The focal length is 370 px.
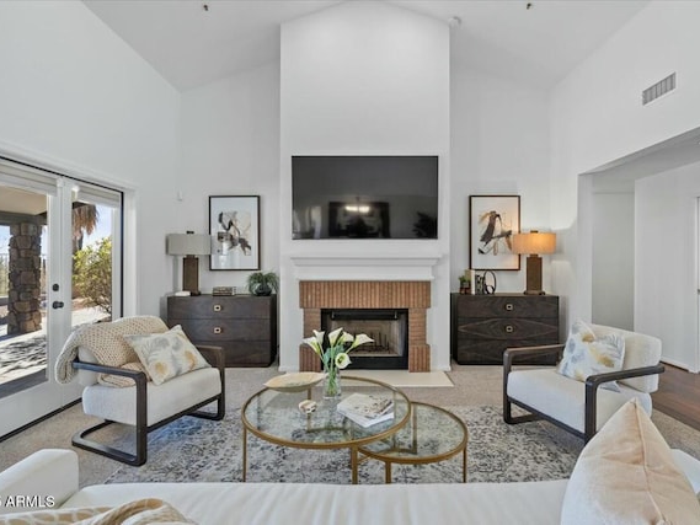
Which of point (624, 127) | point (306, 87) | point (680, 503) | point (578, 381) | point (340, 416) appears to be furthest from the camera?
point (306, 87)

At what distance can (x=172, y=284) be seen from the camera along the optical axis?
4789mm

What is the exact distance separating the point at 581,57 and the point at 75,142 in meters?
5.12

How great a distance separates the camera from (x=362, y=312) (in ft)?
13.9

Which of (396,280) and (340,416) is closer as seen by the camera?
(340,416)

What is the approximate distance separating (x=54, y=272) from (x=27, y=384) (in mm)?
889

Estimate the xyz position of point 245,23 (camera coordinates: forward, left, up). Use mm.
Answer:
(4025, 1116, 2556)

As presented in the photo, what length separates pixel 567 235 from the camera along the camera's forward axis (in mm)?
4453

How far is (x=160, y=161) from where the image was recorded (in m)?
4.47

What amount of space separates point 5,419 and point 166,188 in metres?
2.79

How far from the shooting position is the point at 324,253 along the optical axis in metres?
4.07

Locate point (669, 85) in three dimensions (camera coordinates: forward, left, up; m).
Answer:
(2.92, -2.56, 1.42)

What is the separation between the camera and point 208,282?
493 centimetres

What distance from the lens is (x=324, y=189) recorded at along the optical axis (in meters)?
4.18

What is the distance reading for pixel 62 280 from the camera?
324cm

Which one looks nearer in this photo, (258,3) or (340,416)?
(340,416)

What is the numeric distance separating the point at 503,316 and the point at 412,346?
116 centimetres

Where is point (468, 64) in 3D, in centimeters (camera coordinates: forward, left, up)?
(483, -155, 258)

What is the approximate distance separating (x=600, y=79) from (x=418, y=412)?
3.91 m

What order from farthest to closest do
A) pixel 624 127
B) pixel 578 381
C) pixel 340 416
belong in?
pixel 624 127, pixel 578 381, pixel 340 416

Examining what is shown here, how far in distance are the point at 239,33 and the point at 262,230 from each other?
2.25 metres

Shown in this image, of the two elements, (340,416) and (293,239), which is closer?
(340,416)

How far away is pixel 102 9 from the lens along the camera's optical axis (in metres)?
3.35
